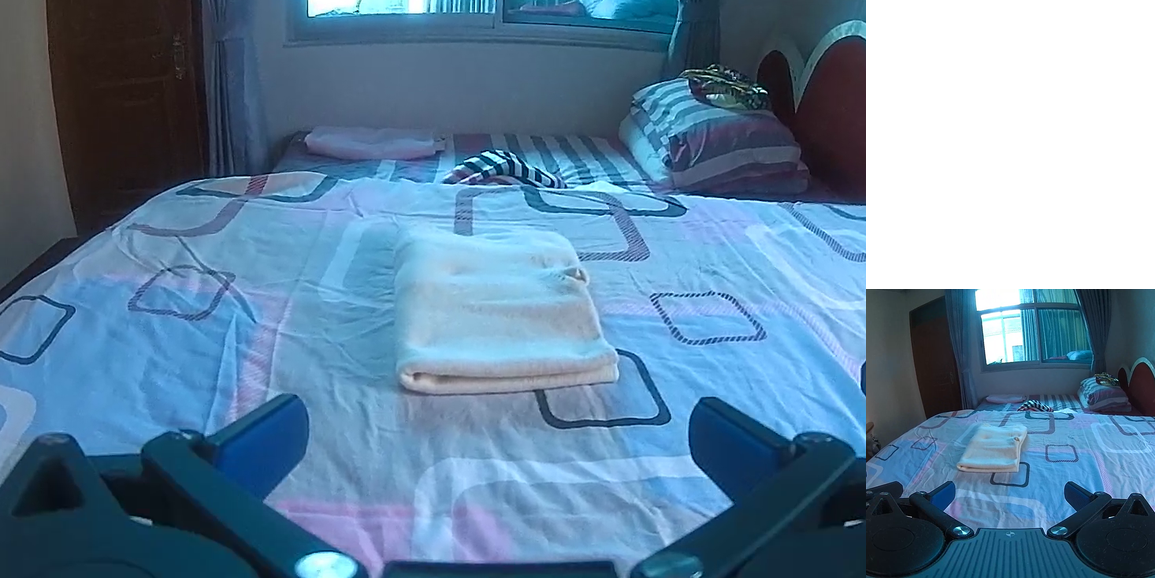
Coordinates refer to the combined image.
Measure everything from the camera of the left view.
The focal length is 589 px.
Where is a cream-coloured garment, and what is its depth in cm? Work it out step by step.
Pixel: (496, 315)
Edges: (394, 310), (595, 305)
Apparent size = √((595 - 394)² + (310 - 305)²) = 201 px
Real size ≈ 18.9 cm
Distance from the camera = focal length × real size / apparent size = 589 × 18.9 / 201 = 55.4 cm
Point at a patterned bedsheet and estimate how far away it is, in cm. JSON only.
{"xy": [791, 325], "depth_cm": 59.7}
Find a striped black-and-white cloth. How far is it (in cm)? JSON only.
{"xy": [507, 167], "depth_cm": 142.0}
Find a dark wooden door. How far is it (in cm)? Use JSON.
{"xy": [120, 2], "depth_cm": 199.6}
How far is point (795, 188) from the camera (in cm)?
181.8
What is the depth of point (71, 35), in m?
2.028
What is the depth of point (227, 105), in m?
2.152
